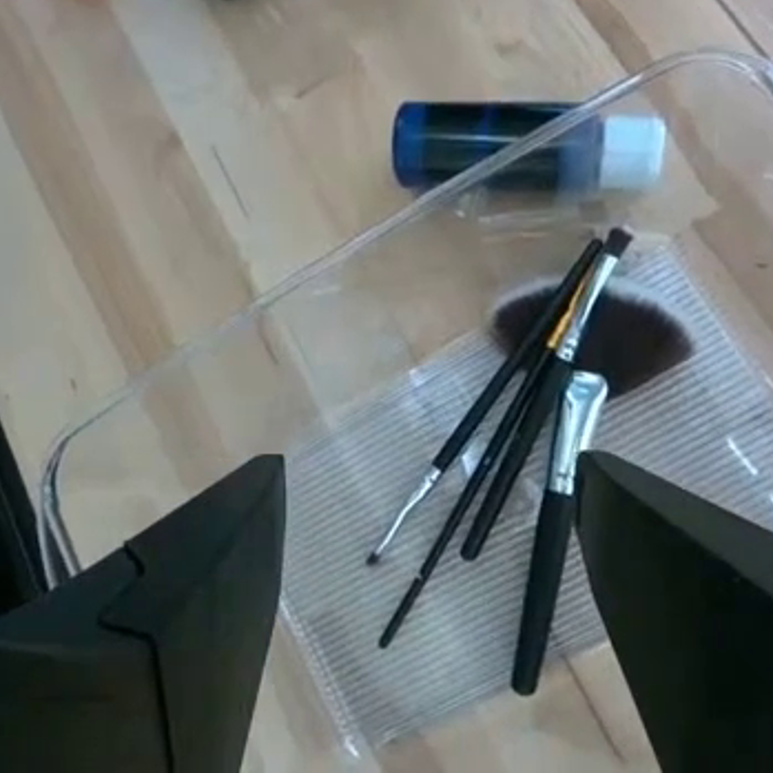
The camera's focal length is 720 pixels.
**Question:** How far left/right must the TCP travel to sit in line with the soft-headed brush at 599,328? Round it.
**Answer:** 7 centimetres to the right

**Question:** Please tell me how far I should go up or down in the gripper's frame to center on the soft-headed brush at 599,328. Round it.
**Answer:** 2 centimetres down

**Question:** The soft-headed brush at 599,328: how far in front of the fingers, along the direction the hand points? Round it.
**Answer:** 16 centimetres

